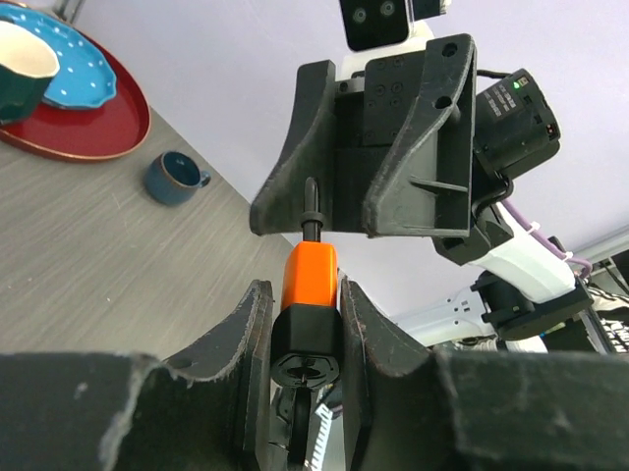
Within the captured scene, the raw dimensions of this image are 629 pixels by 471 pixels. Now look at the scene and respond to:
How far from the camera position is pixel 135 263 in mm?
565

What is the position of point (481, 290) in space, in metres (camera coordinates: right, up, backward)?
(0.233, -0.075, -0.541)

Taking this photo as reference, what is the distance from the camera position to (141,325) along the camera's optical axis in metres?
0.525

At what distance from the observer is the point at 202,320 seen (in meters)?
0.600

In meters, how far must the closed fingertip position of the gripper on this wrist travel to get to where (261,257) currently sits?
0.635

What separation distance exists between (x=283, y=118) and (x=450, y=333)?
0.499 metres

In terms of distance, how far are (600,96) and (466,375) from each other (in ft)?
2.522

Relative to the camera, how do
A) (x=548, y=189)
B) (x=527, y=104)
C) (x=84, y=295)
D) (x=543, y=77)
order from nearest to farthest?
1. (x=527, y=104)
2. (x=84, y=295)
3. (x=543, y=77)
4. (x=548, y=189)

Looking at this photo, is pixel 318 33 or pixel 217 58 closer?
pixel 318 33

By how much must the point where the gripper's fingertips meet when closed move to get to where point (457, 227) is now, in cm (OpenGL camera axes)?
(7.3, 2.3, -4.1)

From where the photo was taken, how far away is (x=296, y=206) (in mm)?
178

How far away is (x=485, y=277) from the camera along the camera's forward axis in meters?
0.532

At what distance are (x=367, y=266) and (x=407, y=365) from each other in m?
0.867

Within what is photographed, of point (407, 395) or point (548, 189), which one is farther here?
point (548, 189)

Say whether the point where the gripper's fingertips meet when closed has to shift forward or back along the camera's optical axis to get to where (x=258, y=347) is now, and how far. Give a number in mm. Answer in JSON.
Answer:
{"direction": "back", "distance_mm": 61}

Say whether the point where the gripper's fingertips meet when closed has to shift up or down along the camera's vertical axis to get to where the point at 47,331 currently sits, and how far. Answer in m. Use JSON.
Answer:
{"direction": "down", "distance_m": 0.090}

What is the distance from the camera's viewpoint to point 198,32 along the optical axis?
710 mm

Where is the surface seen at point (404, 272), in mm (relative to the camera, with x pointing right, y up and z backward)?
(210, -82, -911)

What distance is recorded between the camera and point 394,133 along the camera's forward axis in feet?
0.700

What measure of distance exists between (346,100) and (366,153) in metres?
0.034

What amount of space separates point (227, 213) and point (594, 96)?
2.188 feet

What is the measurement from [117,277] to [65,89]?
0.327m

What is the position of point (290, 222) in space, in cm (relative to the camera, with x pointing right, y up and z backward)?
(-1.1, 0.7, -17.3)

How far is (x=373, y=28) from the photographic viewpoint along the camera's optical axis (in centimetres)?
23.9

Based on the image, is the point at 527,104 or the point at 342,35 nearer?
the point at 527,104

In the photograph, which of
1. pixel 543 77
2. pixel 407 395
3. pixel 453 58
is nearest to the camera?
pixel 407 395

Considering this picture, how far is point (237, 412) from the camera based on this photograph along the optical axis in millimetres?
62
